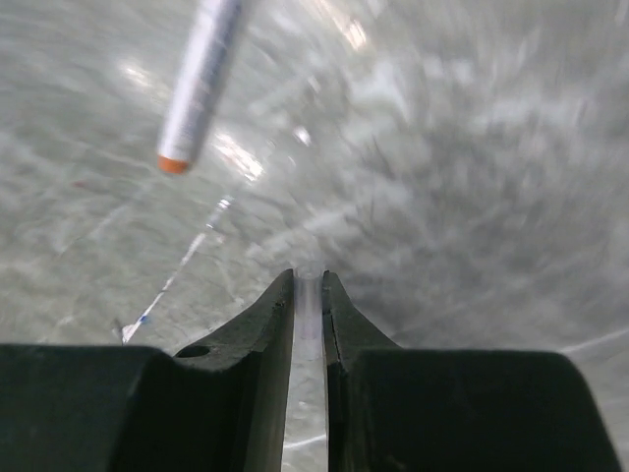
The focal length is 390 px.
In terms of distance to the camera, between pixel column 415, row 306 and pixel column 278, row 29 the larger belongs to pixel column 415, row 306.
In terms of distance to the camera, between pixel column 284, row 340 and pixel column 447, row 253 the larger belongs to pixel column 447, row 253.
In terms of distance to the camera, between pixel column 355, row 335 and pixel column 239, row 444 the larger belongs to pixel column 355, row 335.
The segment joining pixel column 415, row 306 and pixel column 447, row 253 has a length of 29 millimeters.
